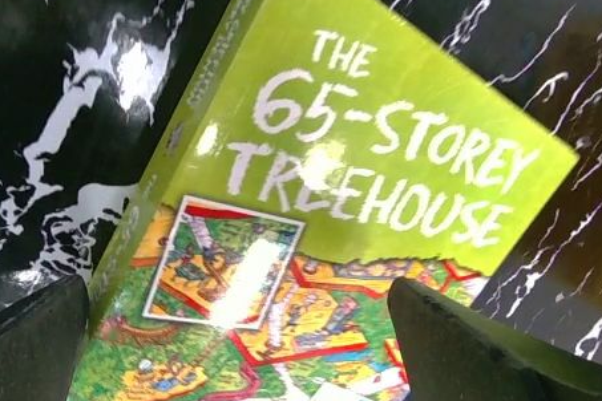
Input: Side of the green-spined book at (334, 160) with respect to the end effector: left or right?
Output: right
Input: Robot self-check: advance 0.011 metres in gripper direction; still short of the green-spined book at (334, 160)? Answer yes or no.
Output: yes
